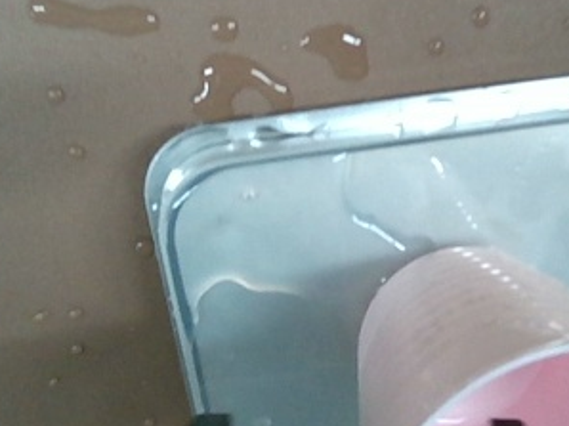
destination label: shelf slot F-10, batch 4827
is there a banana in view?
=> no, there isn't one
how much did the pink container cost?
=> can't tell from the photo
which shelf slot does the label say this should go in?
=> the label says it goes in slot F-10.
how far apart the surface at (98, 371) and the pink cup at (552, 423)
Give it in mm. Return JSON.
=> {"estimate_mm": 146}
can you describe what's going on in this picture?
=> a pink cup-like container is lying tipped over on a shiny silvery tray with a raised rim and rounded corner. the tray looks wet, and there are puddles and droplets scattered on the brown surface around it.
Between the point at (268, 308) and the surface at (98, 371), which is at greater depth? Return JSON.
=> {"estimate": "surface at (98, 371)"}
